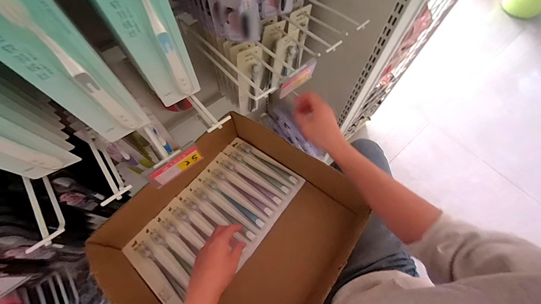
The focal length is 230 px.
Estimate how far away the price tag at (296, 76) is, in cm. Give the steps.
Edges: (316, 58), (280, 98)
Physical size: about 9.4 cm
Size in the image = sqrt((316 - 280)^2 + (98 - 58)^2) = 54 px
Distance = focal length * physical size / size in the image = 230 * 9.4 / 54 = 40.0 cm
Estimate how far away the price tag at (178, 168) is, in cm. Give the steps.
Edges: (150, 182), (198, 149)
Physical size: about 8.3 cm
Size in the image = sqrt((198 - 150)^2 + (182 - 149)^2) = 58 px
Distance = focal length * physical size / size in the image = 230 * 8.3 / 58 = 32.9 cm
